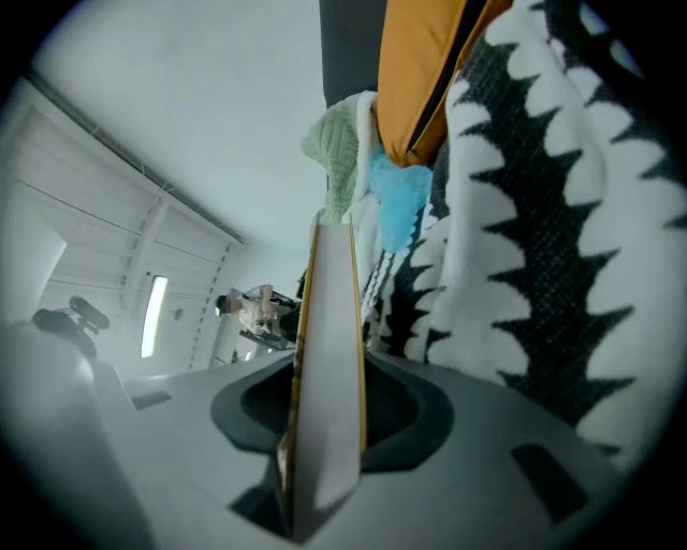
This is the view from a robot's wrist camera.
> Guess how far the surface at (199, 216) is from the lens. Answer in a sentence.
It's about 1846 millimeters away.
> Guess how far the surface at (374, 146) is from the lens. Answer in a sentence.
It's about 224 millimeters away.
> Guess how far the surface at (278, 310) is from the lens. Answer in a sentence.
It's about 1527 millimeters away.
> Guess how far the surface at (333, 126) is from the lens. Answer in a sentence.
It's about 230 millimeters away.
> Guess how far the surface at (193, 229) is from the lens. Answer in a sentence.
It's about 2034 millimeters away.
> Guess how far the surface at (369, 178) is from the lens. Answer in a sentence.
It's about 263 millimeters away.
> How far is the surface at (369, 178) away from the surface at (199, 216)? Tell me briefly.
Roughly 2656 millimeters.
